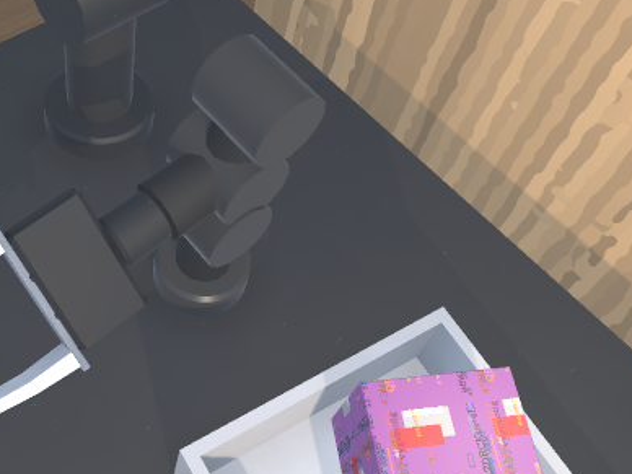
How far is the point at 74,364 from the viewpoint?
612 mm

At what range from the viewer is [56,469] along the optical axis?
2.238ft

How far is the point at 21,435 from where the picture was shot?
2.262 ft

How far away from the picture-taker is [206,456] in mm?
651

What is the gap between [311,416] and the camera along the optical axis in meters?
0.75

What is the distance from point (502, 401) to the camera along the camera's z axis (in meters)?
0.62

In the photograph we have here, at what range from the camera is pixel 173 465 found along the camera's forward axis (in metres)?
0.71

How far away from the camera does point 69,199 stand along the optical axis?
0.59 m
